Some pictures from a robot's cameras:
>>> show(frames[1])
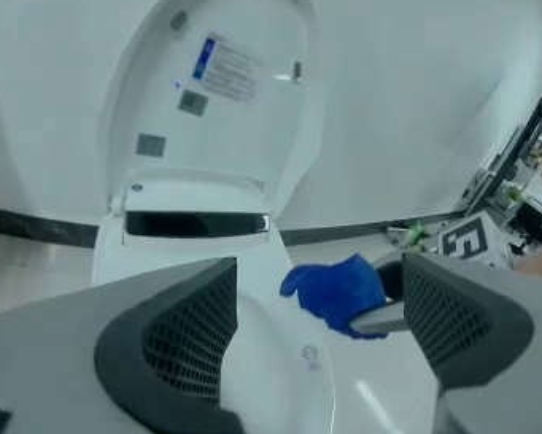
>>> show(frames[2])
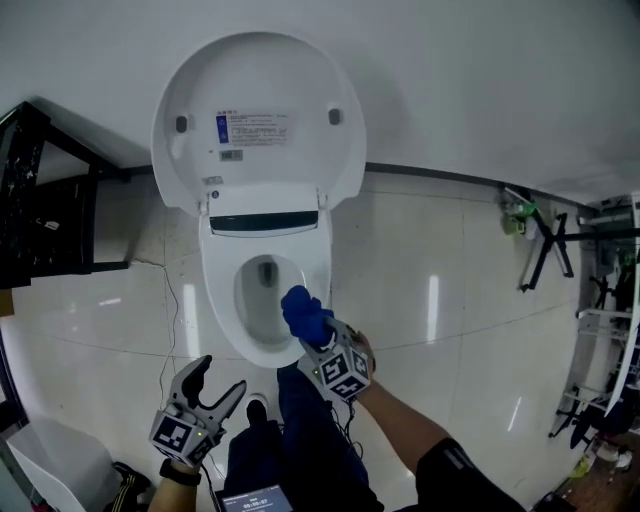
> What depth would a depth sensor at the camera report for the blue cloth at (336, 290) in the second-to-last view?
28.8 cm from the camera.
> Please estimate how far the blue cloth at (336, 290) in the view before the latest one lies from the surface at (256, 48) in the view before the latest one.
Best guess: 44.2 cm.
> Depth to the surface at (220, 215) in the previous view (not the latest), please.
The surface at (220, 215) in the previous view (not the latest) sits about 51.1 cm away.
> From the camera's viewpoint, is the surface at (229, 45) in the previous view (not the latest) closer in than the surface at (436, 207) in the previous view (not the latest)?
yes
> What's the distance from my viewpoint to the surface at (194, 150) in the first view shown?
47.3 cm from the camera.
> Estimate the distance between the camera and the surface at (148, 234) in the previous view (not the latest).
Roughly 43.9 cm from the viewpoint.
